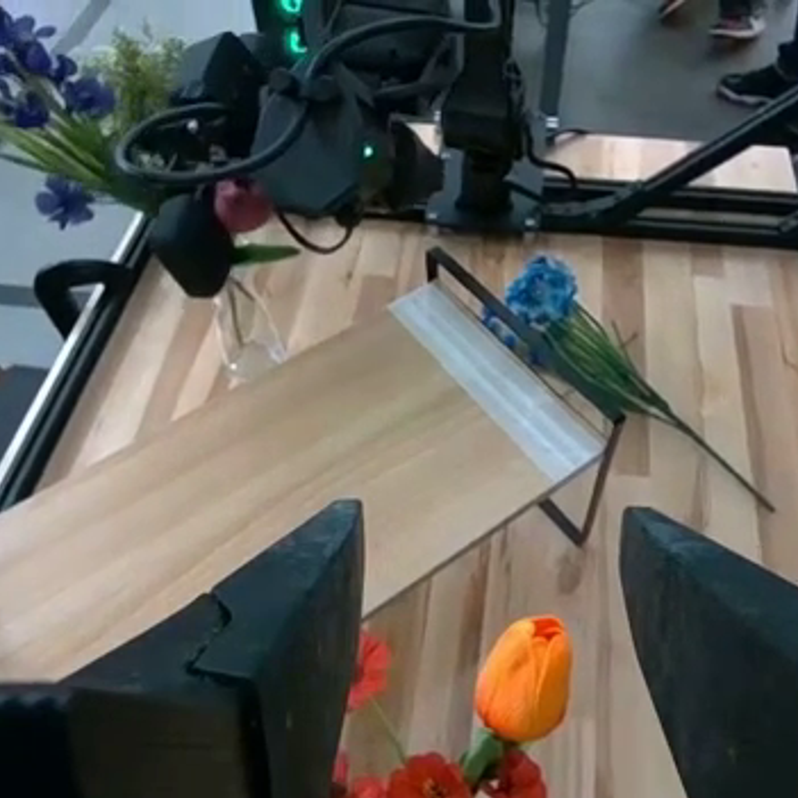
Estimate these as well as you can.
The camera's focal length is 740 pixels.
**If someone said the vase is nearer the camera than the orange bloom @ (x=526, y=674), would they be wrong or right?**
wrong

**Sliding the orange bloom straight sideways in the image until it meets the vase, which direction would it travel: right or left?**
left

**Because of the orange bloom, which side of the frame is the safe lane, left or right?**
left

**Would the orange bloom need a longer hook than the vase to pull it in to the camera?**
no

**With the camera held level facing south, which way from centre lies the vase, east or west?**
east

